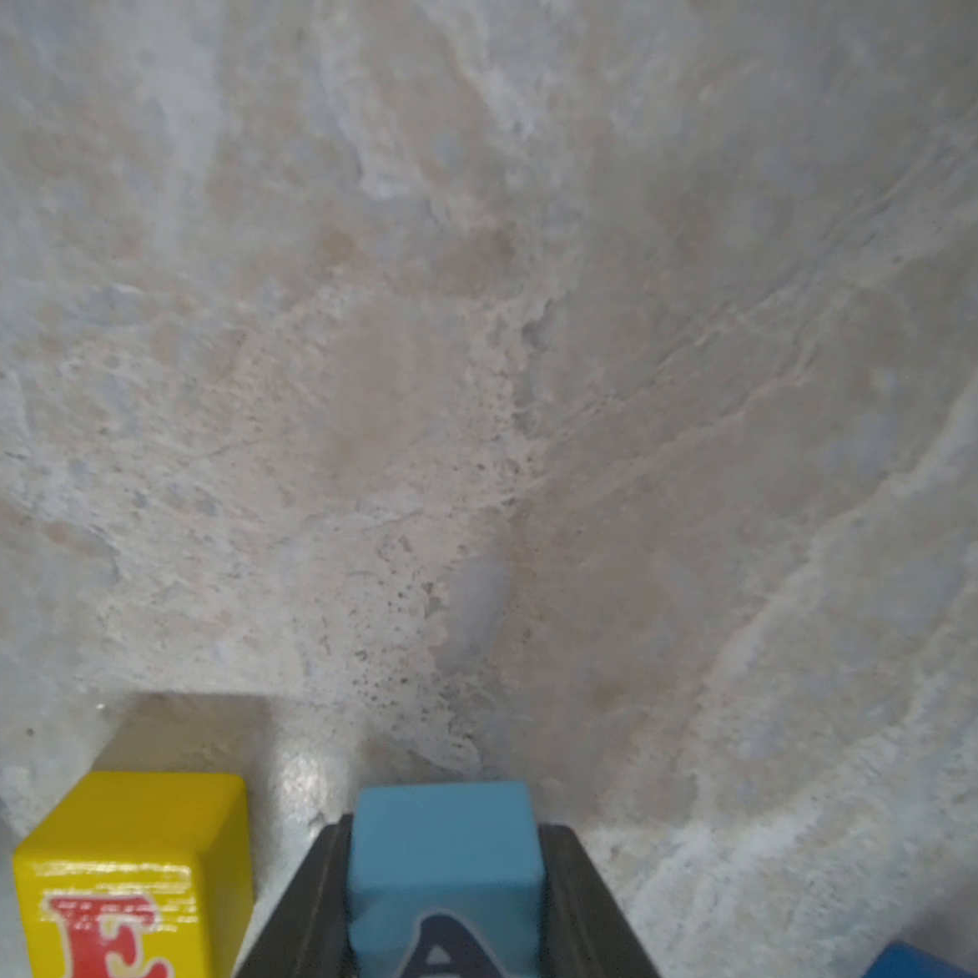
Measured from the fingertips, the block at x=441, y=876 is 1.2 centimeters away.
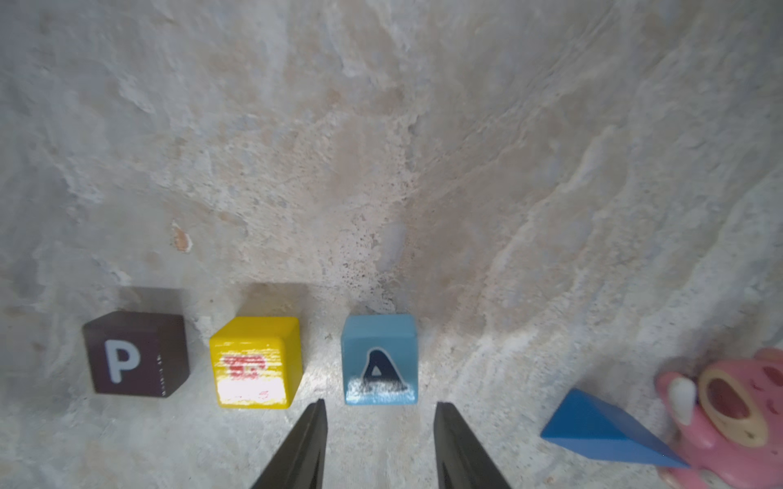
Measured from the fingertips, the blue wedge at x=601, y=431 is 9.0 centimeters away.
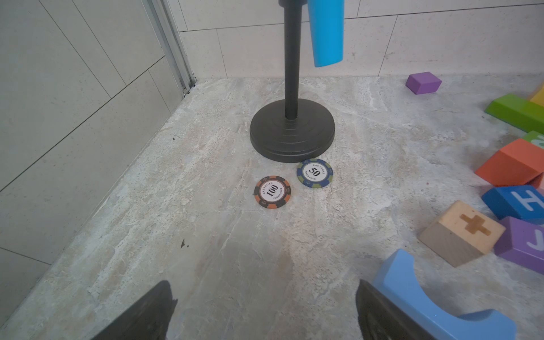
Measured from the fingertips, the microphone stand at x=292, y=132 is 18.0 centimeters away.
